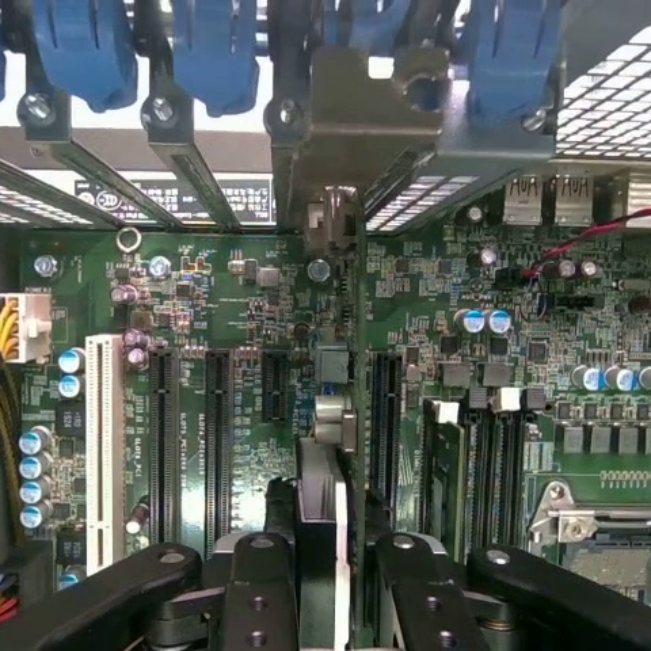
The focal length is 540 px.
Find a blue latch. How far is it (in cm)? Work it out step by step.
Pixel: (82, 54)
Edges: (41, 56), (134, 56)
Size in the image = 134 - 41 = 93 px
True size ~ 1.3 cm
Depth = focal length * true size / size in the image = 540 * 1.3 / 93 = 7.5 cm
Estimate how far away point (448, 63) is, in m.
0.081
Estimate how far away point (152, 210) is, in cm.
16.1
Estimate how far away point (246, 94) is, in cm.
8.0
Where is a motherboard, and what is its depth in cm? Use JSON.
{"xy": [198, 311], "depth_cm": 19.7}
